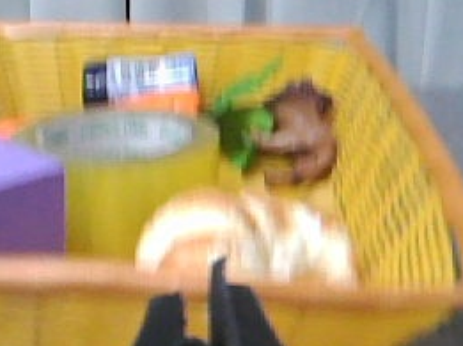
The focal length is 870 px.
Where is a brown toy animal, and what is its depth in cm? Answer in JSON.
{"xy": [302, 109], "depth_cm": 55.9}
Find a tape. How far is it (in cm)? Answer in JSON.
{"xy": [160, 153], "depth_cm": 44.3}
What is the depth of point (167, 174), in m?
0.41
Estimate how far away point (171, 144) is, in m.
0.45
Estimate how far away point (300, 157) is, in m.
0.53
